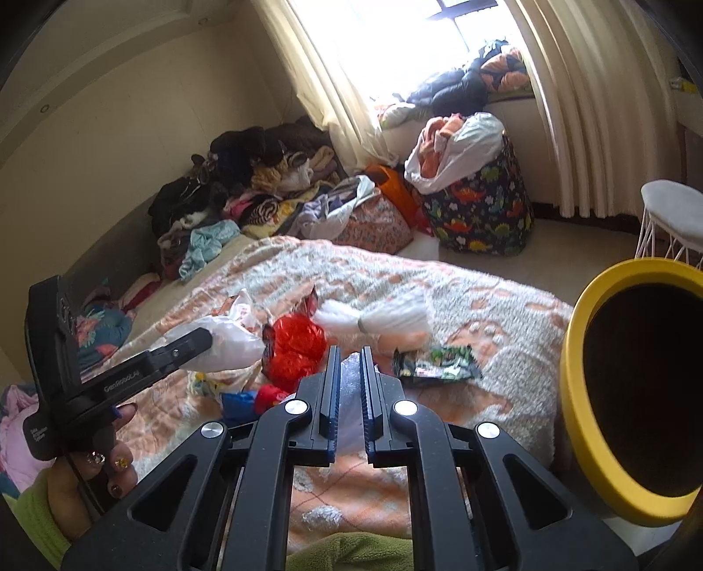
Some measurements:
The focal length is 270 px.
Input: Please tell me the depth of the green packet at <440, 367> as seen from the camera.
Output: 22.1 centimeters.
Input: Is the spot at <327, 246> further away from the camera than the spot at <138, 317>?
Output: No.
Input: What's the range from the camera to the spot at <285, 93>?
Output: 192.4 centimeters.
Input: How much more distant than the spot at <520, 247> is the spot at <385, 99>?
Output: 60.0 centimeters.
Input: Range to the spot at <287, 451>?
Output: 6.3 centimeters.
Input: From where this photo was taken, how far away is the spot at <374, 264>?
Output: 43.0 centimeters.
